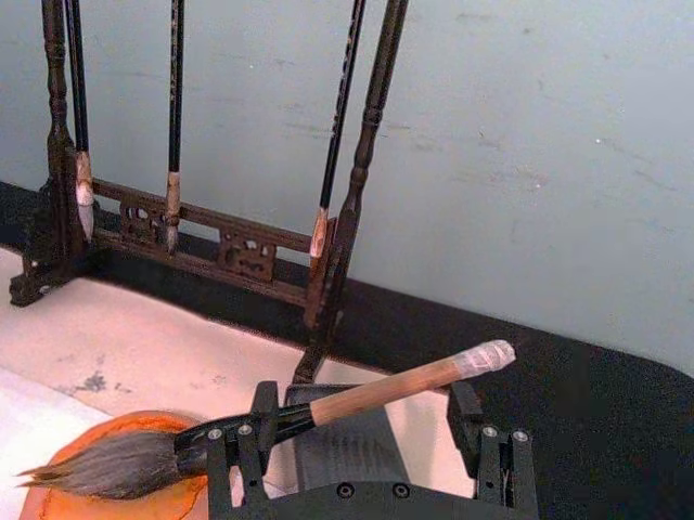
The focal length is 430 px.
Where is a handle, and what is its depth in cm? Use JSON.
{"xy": [490, 356], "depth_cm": 23.0}
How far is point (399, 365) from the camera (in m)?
0.380
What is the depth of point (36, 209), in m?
0.357
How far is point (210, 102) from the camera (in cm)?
47.7
